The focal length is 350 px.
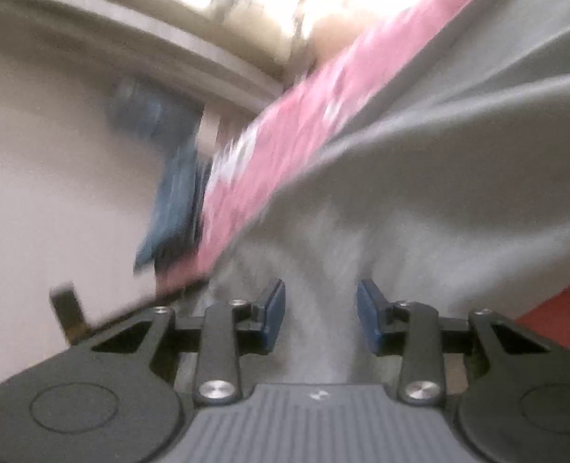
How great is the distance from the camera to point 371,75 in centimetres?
31.9

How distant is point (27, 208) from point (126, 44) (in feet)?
2.794

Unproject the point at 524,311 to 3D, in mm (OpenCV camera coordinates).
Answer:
(129, 45, 152)

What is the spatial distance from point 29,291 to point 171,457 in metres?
1.458

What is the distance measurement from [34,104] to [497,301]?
1.749 m

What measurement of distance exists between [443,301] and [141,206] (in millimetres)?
1557

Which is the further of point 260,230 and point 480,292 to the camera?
point 260,230

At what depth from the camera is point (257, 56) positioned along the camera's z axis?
5.718 feet

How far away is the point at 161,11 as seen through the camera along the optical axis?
1442 mm

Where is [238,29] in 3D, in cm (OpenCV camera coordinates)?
(-28.0, -111.1, 167.1)

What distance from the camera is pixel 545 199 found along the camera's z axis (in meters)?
0.153

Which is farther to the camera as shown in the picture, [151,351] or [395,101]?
[395,101]

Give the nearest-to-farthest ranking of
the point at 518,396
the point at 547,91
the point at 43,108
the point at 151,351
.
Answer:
the point at 518,396 < the point at 151,351 < the point at 547,91 < the point at 43,108

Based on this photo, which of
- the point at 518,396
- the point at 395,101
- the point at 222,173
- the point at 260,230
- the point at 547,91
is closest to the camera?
the point at 518,396

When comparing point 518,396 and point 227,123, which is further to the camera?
point 227,123

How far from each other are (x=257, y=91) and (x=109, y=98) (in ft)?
2.452

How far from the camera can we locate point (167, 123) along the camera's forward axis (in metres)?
1.465

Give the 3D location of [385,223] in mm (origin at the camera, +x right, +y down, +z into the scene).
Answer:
(75, -6, 250)

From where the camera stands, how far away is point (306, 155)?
36.9 cm

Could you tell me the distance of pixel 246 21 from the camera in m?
1.721

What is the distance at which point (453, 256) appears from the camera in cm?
19.9

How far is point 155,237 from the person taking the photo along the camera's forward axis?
602 mm

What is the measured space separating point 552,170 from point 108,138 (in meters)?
1.692
